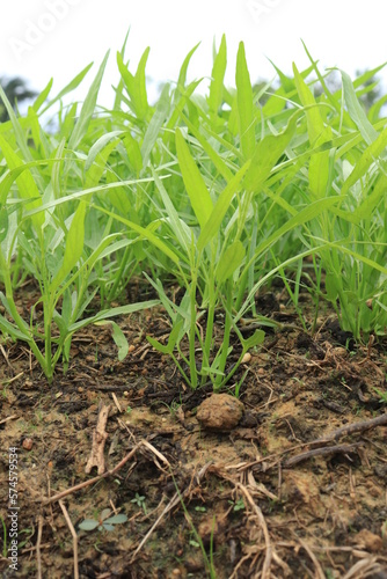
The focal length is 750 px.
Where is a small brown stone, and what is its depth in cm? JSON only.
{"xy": [220, 412], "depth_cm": 50.7}
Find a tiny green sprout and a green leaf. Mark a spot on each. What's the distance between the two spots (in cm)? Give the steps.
Tiny green sprout: pixel (103, 521), depth ≈ 47.2 cm
Green leaf: pixel (245, 104), depth ≈ 52.1 cm
Offset across the image ≈ 29.1 cm
Depth offset = 52.1 - 47.2 = 4.9 cm
Total distance = √(offset across the image² + depth offset²) = √(29.1² + 4.9²) = 29.5 cm
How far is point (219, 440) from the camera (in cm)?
51.1
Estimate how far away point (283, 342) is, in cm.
59.5
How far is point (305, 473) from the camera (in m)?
0.480
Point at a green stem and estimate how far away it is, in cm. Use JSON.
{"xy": [225, 336], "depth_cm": 52.0}
